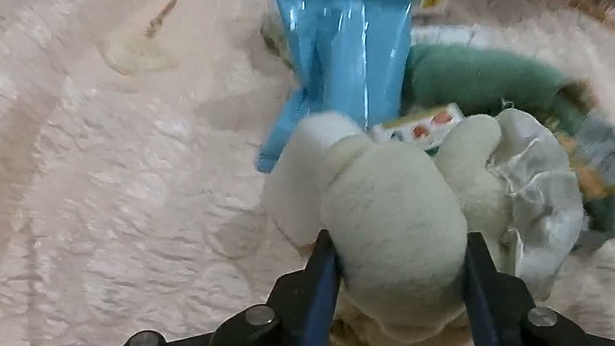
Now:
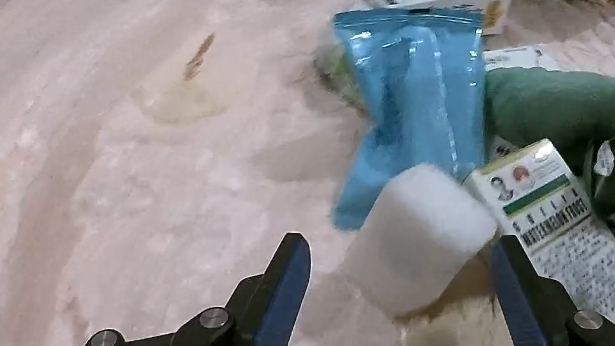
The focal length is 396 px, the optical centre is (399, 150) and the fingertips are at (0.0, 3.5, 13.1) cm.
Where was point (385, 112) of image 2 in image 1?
[312, 72]
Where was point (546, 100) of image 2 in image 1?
[459, 71]
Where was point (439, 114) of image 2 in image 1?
[358, 77]
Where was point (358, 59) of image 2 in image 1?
[292, 24]
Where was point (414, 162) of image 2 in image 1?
[323, 113]
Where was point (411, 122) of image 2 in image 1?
[331, 82]
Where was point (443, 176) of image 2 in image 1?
[343, 124]
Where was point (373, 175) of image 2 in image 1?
[293, 126]
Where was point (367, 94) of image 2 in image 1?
[298, 56]
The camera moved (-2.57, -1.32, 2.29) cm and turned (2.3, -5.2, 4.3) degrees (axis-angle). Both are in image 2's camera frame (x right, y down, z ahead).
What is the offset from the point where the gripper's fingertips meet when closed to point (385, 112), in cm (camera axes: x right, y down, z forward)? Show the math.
In image 1: (312, 72)
Lens distortion: too large to triangulate
Depth ~ 20.2 cm
Right of the camera = (x - centre x) * depth / focal length = (385 - 399) * 20.2 / 396 = -0.7 cm
Down from the camera = (y - centre y) * depth / focal length = (112 - 150) * 20.2 / 396 = -1.9 cm
Offset = (right, down, depth) - fingertips = (-0.7, -1.9, 20.2) - (0.0, 3.5, 13.1) = (-0.7, -5.4, 7.1) cm
Between the fingers? no
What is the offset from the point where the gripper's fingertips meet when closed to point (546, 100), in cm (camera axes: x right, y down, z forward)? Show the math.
In image 1: (459, 71)
Lens distortion: too large to triangulate
Depth ~ 20.0 cm
Right of the camera ~ 7.8 cm
Down from the camera ~ -2.7 cm
Offset = (right, down, depth) - fingertips = (7.8, -2.7, 20.0) - (0.0, 3.5, 13.1) = (7.8, -6.2, 6.9) cm
Between the fingers? no
